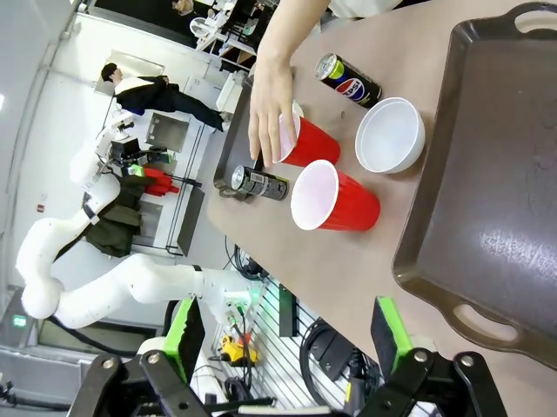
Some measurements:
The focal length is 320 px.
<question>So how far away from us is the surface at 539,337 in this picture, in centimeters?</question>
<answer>~22.4 centimeters</answer>
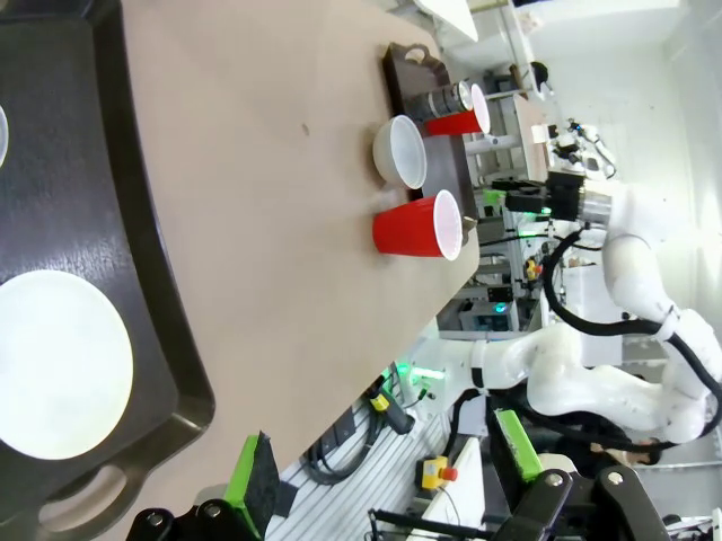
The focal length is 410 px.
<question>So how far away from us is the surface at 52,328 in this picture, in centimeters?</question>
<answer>~19.0 centimeters</answer>
